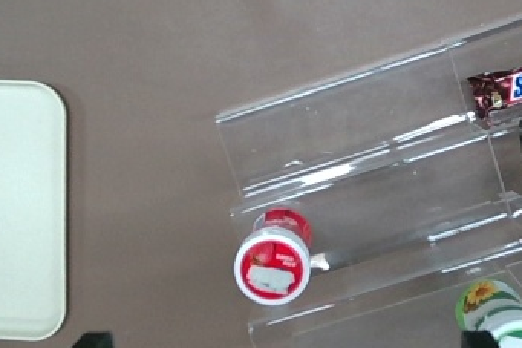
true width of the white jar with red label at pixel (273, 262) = 5.2 centimetres.
